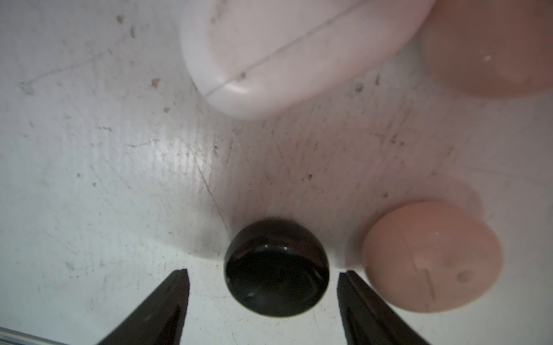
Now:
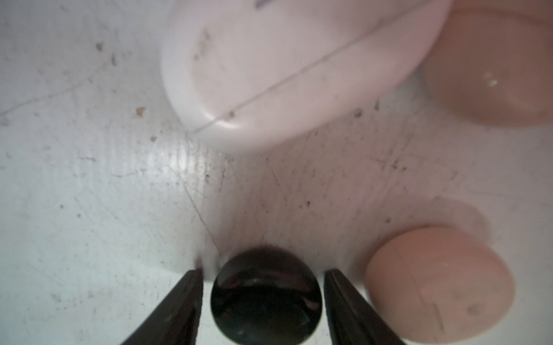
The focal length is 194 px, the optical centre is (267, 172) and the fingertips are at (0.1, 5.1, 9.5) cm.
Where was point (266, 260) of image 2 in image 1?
[276, 228]
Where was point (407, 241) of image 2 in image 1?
[403, 214]
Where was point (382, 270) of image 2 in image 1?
[379, 243]
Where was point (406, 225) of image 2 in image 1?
[403, 200]
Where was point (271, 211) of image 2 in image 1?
[274, 184]
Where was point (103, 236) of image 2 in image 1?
[116, 205]
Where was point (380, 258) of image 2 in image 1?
[377, 231]
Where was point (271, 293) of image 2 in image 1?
[281, 259]
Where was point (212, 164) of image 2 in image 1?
[220, 135]
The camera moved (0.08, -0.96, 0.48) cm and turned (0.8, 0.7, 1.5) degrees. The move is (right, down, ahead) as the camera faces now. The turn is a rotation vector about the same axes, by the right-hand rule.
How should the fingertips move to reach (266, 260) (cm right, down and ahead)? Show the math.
Same point in image 1: (276, 228)
Lens distortion: small
Corrected for the turn = (276, 228) rotated by (-0.8, -0.7, -1.5) degrees = (275, 231)
Parallax in y = 231 - 260 = -29 px
Pixels from centre = 231 - 172 = 59 px
Depth = (focal length × move down - pixels from centre × move ahead) / parallax = (194 × (-0.96) - 59 × 0.48) / (-29) = (-186.24 - 28.32) / (-29) = -214.56 / (-29) = 7.4 cm
Right of the camera ≈ 0.0 cm
Down from the camera ≈ 3.2 cm
From the fingertips = (right, down, depth) - fingertips = (0.0, 3.2, 7.4) - (0.1, 5.1, 9.5) = (-0.1, -1.9, -2.1) cm
Between the fingers? no
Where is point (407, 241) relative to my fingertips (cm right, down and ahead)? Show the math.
Same point in image 1: (403, 214)
Lens distortion: small
Corrected for the turn = (403, 214) rotated by (-0.8, -0.7, -1.5) degrees = (401, 213)
Parallax in y = 213 - 241 = -28 px
Pixels from centre = 213 - 172 = 41 px
Depth = (focal length × move down - pixels from centre × move ahead) / parallax = (194 × (-0.96) - 41 × 0.48) / (-28) = (-186.24 - 19.68) / (-28) = -205.92 / (-28) = 7.4 cm
Right of the camera = (x - centre x) × depth / focal length = (407 - 267) × 7.4 / 194 = 5.3 cm
Down from the camera = (y - centre y) × depth / focal length = (241 - 172) × 7.4 / 194 = 2.6 cm
From the fingertips = (right, down, depth) - fingertips = (5.3, 2.6, 7.4) - (0.1, 5.1, 9.5) = (5.2, -2.5, -2.1) cm
Between the fingers? no
